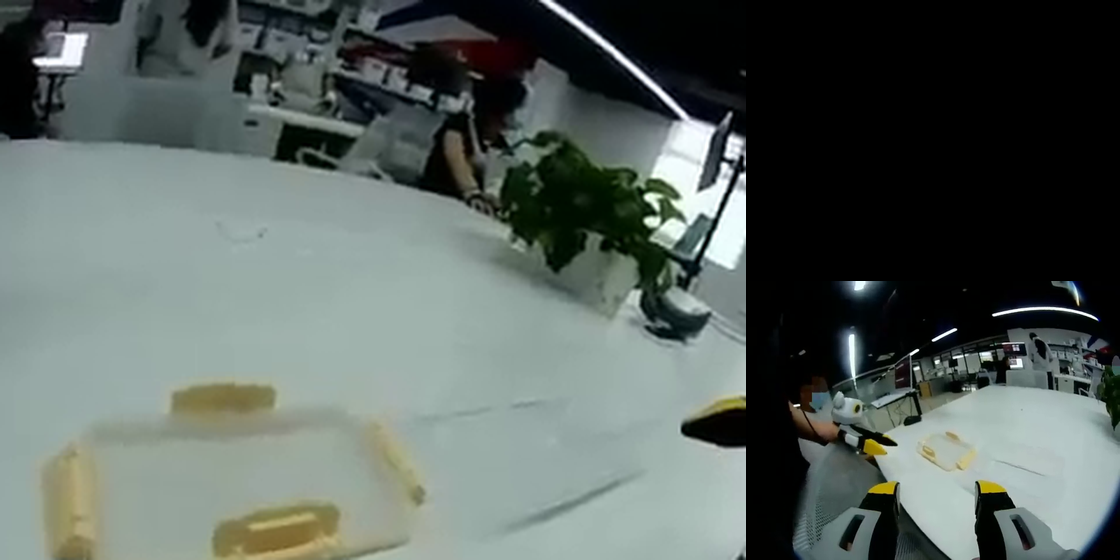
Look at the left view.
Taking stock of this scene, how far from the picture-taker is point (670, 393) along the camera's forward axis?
0.562m

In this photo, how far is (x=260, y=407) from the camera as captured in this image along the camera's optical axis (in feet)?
0.933

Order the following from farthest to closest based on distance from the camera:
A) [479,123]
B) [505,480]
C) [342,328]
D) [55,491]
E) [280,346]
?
[479,123] > [342,328] > [280,346] > [505,480] > [55,491]

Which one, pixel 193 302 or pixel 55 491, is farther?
pixel 193 302

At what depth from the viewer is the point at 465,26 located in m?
4.993

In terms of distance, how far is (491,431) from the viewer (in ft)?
1.176

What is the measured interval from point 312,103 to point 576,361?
13.908 feet

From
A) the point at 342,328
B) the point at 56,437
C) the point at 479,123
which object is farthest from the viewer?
the point at 479,123

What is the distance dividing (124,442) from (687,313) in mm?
1020

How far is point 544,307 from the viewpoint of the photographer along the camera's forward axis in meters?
0.724

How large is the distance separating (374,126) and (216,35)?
111.5cm

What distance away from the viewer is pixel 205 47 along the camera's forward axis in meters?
2.329

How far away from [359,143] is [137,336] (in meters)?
2.768

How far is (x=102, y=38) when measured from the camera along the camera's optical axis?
110.84 inches

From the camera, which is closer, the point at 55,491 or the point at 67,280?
the point at 55,491

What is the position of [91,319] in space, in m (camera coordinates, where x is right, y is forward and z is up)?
(-0.222, 0.343, -0.019)

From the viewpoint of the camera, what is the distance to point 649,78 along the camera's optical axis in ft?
14.216

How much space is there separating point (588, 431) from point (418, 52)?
15.841 feet

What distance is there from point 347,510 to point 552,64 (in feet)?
20.301

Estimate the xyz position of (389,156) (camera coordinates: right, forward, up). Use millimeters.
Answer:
(78, 2788, 713)

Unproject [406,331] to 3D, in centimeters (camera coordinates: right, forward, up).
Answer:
(3.2, 48.4, -5.0)

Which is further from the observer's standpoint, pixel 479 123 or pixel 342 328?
pixel 479 123

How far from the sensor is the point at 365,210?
3.115 feet
